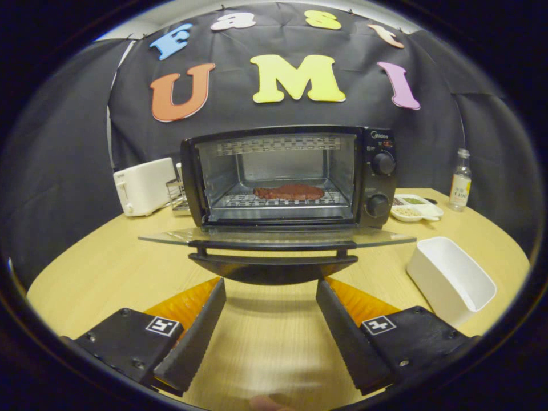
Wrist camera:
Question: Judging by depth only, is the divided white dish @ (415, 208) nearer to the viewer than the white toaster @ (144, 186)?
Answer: Yes.

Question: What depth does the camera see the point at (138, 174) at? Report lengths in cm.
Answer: I'd estimate 42.1 cm.

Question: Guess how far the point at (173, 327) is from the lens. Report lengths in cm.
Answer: About 6.2 cm from the camera.

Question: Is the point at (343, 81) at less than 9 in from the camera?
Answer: No.

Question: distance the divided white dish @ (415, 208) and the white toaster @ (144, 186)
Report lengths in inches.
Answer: Around 28.7 in, point to point.

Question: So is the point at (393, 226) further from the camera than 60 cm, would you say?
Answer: No.

